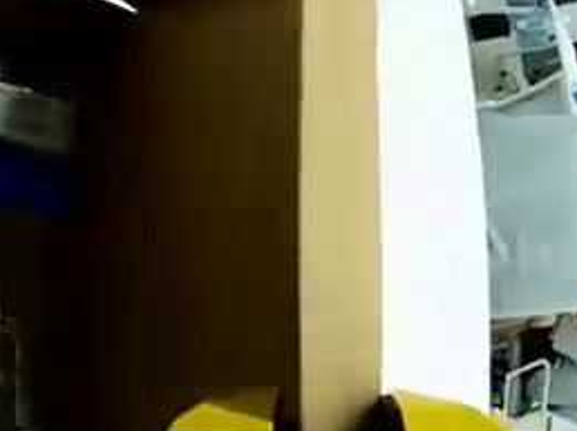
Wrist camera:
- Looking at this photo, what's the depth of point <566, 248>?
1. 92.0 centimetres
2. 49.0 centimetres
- 1.
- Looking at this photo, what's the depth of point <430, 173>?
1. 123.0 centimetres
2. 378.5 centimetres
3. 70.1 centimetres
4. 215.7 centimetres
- 3.
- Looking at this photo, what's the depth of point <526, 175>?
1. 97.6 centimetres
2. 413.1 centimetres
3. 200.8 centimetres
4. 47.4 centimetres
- 1.
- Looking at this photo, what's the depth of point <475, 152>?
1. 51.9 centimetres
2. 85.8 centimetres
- 2.
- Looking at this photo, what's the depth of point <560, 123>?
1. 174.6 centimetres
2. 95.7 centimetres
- 2.
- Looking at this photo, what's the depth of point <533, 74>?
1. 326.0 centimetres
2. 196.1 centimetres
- 1.
